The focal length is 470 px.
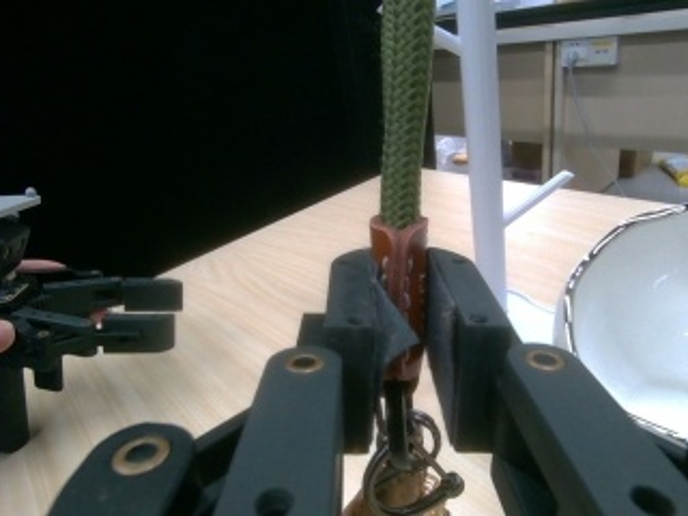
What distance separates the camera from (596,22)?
4.475ft

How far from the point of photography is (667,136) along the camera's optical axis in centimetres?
139.7

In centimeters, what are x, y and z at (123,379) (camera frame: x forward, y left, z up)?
(35.9, 16.8, -9.3)

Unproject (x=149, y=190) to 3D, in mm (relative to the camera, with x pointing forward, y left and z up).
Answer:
(1068, 440, 154)

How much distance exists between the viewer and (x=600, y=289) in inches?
8.75

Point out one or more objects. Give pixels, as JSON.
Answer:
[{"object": "olive-green braided cord keychain", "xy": [407, 130]}]

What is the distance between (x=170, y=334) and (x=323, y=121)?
116.0 cm

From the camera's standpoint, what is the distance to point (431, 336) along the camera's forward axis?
9.0 centimetres

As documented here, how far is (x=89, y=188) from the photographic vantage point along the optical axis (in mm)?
979

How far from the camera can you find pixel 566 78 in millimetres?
1518

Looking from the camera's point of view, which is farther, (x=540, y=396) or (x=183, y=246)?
(x=183, y=246)

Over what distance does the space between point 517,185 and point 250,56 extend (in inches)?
33.54

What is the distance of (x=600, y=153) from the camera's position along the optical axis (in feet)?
5.603

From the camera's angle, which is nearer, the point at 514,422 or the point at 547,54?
the point at 514,422

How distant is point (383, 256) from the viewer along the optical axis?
86 millimetres

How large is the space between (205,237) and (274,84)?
0.436 meters

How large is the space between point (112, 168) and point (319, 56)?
637 mm
